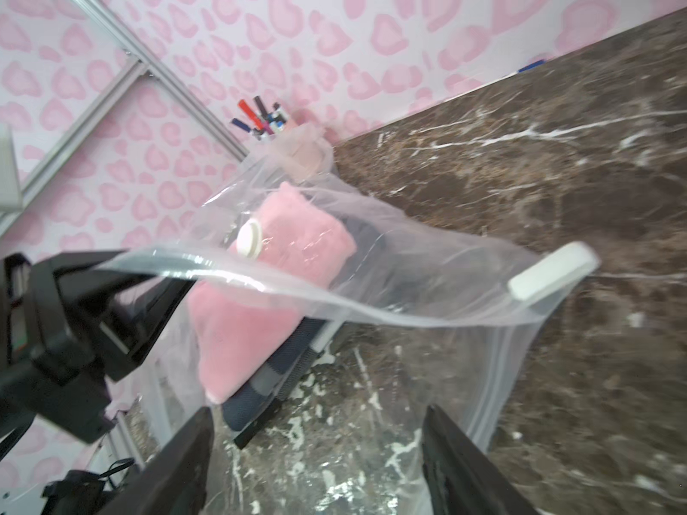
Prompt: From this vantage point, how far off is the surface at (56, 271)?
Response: About 5.6 inches.

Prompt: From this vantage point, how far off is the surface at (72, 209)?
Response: About 23.5 inches.

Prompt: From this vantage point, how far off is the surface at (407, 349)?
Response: About 12.8 inches.

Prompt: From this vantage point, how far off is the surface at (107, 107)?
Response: About 24.2 inches.

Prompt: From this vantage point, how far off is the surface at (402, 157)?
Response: About 19.9 inches.

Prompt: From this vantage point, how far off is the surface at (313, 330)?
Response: About 14.4 inches.

